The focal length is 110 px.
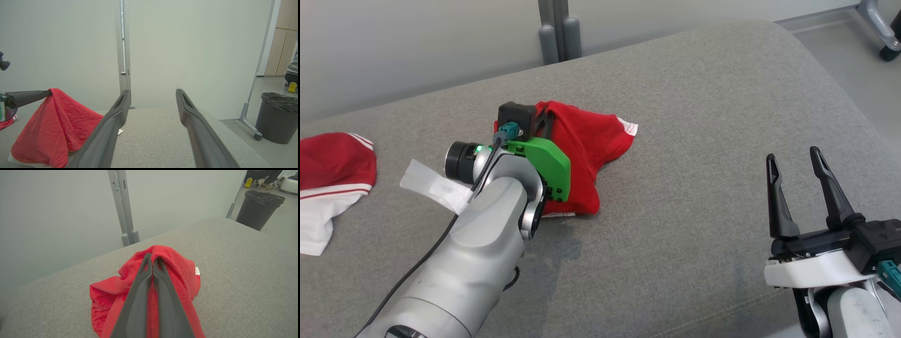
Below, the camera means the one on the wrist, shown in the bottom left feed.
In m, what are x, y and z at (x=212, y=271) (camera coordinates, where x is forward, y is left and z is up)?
(0.275, -0.155, -0.050)

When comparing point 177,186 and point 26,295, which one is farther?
point 177,186

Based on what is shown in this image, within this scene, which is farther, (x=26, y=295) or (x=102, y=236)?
(x=102, y=236)

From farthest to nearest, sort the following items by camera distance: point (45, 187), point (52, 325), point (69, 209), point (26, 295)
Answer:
point (69, 209), point (45, 187), point (26, 295), point (52, 325)

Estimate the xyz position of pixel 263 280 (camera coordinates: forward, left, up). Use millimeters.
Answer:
(254, -270, -69)

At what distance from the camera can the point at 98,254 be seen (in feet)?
2.113

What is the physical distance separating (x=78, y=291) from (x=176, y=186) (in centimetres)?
68.0

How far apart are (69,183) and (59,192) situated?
52mm

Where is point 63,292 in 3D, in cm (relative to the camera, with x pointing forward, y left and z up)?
(25.1, 19.2, -9.5)

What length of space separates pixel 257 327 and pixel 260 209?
1105 millimetres

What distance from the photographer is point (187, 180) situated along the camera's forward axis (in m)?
0.654

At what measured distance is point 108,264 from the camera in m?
0.317

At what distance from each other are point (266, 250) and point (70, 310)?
1.766ft

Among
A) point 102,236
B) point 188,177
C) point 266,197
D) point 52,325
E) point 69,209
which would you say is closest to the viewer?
point 52,325

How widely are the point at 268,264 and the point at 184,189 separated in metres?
0.574

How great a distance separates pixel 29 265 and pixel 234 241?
839 millimetres

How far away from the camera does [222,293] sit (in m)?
0.231

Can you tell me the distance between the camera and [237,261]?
299 mm

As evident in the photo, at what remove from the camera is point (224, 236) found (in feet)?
1.294

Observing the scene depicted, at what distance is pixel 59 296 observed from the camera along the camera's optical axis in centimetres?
24.3

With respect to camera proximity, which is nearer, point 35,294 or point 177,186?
point 35,294

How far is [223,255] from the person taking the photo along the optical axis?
318mm

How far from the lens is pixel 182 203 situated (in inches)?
29.00
